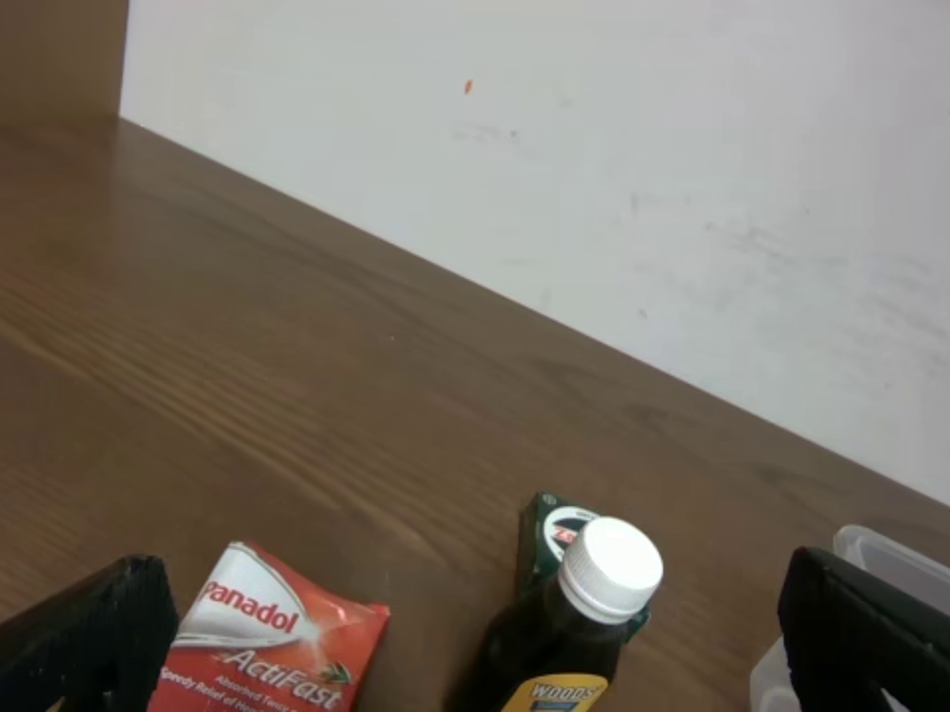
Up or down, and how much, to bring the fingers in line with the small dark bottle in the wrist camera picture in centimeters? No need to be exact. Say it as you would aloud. eleven centimetres down
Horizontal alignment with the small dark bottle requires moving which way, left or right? right
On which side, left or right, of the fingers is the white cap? right
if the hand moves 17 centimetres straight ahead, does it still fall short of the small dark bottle no
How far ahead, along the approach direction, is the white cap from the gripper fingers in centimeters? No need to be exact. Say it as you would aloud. eight centimetres
